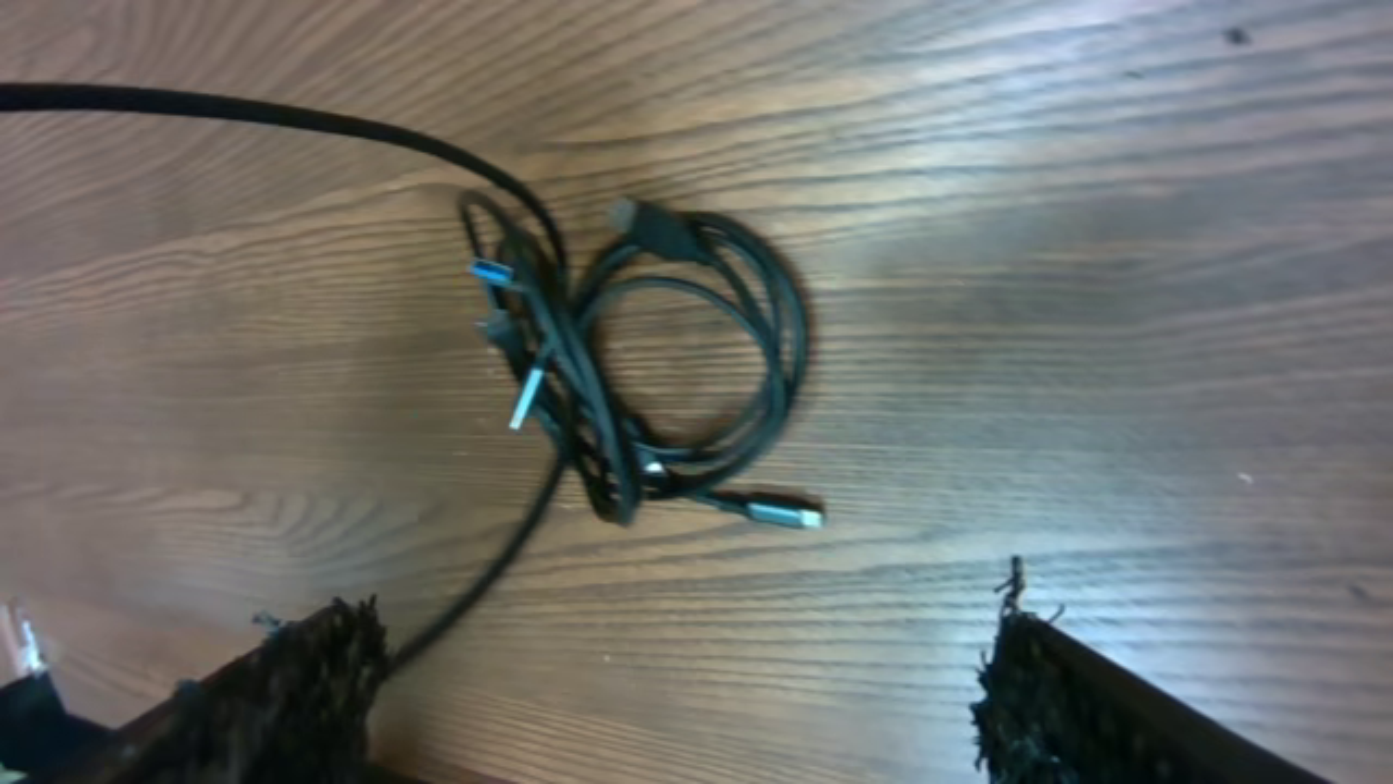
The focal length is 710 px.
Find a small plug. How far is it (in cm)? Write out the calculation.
Position in the image: (656, 227)
Edge pixels: (609, 212), (711, 251)
Apparent size = √((711 - 609)² + (251 - 212)²) = 109 px
Actual size ≈ 4.3 cm
Distance from the camera = focal length · actual size / apparent size = 710 · 4.3 / 109 = 28.0 cm
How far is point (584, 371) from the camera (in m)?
0.29
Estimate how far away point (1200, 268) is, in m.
0.20
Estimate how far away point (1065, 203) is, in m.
0.21
